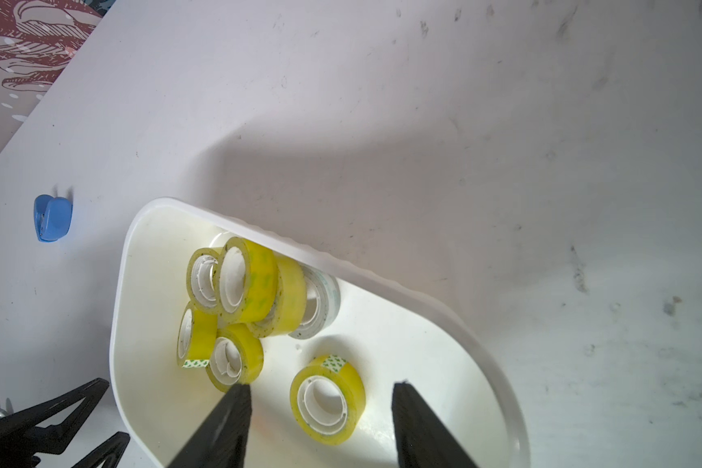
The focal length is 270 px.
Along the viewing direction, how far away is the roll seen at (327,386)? 7.3 in.
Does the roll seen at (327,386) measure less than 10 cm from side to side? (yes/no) yes
